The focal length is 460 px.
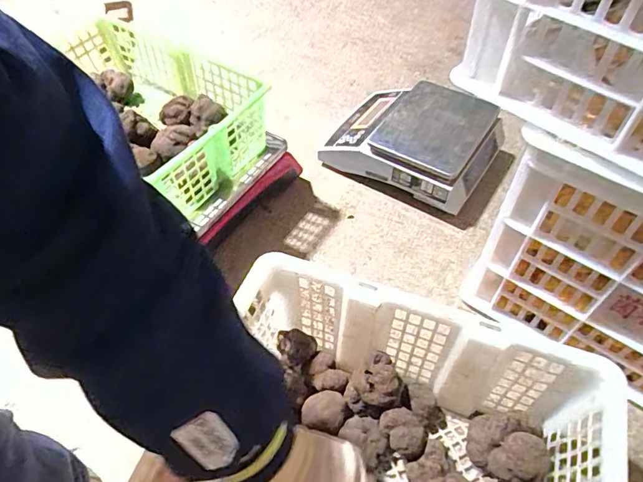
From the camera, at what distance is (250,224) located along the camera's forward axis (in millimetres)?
704

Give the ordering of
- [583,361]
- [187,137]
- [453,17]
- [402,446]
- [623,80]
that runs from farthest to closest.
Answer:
[453,17] > [187,137] > [402,446] > [583,361] > [623,80]

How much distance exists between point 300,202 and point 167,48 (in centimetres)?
28.8

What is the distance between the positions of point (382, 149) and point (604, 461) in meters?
0.47

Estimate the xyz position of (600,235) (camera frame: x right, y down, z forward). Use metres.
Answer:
(0.260, -0.006, 0.431)

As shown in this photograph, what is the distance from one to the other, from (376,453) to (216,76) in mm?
508

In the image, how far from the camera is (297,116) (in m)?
0.89

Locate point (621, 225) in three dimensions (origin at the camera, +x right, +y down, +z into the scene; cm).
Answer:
(26.6, -1.4, 40.9)

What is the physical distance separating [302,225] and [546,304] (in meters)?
0.35

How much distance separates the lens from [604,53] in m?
0.34

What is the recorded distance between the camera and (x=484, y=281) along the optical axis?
60.3 centimetres

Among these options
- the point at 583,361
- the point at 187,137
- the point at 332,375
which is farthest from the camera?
the point at 187,137

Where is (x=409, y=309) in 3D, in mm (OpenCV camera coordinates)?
(85, 66, 445)

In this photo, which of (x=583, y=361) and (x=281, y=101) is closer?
(x=583, y=361)

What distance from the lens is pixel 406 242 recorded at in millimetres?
681

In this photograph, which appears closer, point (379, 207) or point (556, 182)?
point (556, 182)

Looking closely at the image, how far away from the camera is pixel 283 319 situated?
0.53 m

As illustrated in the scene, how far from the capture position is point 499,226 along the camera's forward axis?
0.50m

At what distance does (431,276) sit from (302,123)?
1.317 ft

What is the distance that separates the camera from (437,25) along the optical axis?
105.9 centimetres

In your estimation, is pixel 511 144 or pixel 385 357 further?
pixel 511 144

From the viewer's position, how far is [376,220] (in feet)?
2.34

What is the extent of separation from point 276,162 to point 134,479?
458 mm
